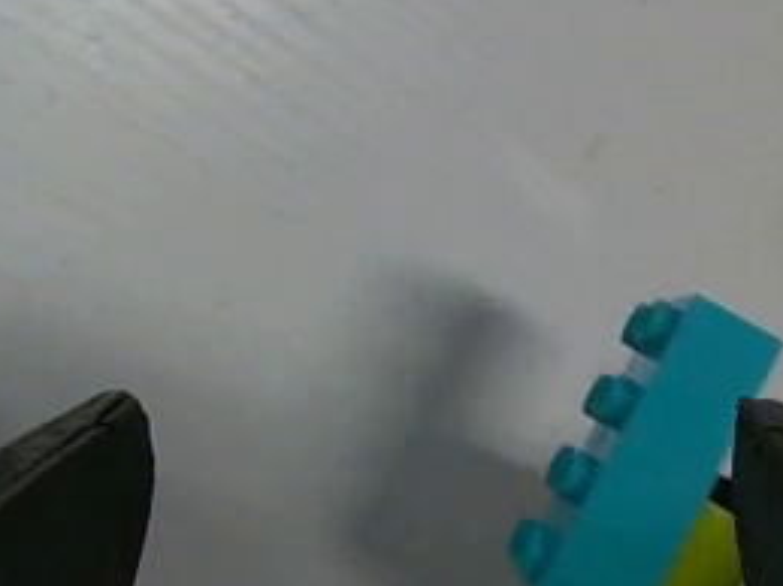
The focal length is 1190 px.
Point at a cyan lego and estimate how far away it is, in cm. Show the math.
Position in the image: (600, 557)
Opposite edges: (592, 438), (707, 498)
Size in the image = √((707 − 592)² + (498 − 438)²) = 130 px
Actual size ≈ 2.3 cm
Depth = focal length × actual size ÷ size in the image = 1190 × 2.3 ÷ 130 = 21.1 cm
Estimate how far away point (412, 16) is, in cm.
25.1
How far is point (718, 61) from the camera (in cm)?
30.3
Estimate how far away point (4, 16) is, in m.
0.206
